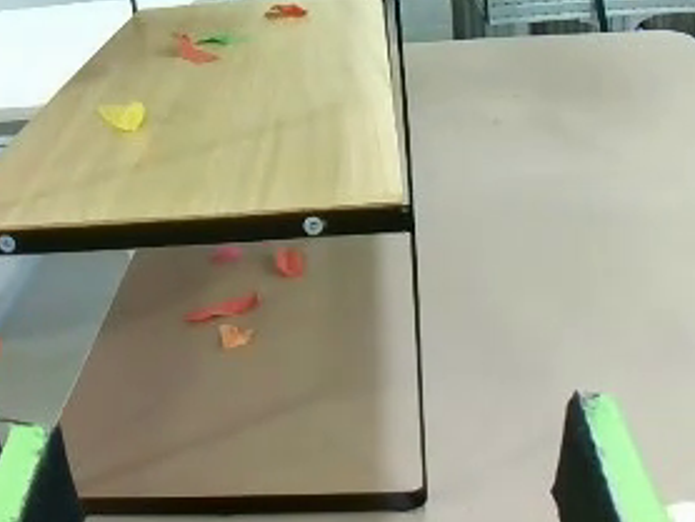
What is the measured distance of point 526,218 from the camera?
0.680 meters

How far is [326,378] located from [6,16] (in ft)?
4.109

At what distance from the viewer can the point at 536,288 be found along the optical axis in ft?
1.942

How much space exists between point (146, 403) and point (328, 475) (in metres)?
0.126

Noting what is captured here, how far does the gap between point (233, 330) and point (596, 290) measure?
0.238 m

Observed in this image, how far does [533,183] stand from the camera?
730 mm

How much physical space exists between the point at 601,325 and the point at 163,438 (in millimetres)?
271

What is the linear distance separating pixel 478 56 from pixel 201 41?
52.6 centimetres

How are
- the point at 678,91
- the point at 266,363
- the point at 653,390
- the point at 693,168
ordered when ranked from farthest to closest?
1. the point at 678,91
2. the point at 693,168
3. the point at 266,363
4. the point at 653,390

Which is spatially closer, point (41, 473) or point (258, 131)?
point (41, 473)

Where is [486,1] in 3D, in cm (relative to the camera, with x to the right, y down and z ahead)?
(33.2, -59.7, 203.4)

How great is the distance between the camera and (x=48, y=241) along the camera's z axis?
0.353 m

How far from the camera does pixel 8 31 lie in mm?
1395

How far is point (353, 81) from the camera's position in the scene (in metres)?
0.480

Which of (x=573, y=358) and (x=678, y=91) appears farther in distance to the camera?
(x=678, y=91)

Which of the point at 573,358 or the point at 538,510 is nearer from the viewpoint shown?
the point at 538,510

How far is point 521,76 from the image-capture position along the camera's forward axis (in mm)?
970

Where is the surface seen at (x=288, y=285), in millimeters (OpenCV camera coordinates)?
(-40, 17, 620)

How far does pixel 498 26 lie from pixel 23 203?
1834 mm

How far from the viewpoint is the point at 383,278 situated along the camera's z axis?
24.46 inches

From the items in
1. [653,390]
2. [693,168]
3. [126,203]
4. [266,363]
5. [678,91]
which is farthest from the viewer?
[678,91]

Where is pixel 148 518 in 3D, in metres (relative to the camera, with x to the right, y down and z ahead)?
(-0.094, 0.128, 0.425)

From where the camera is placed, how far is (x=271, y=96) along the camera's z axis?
46.9 cm
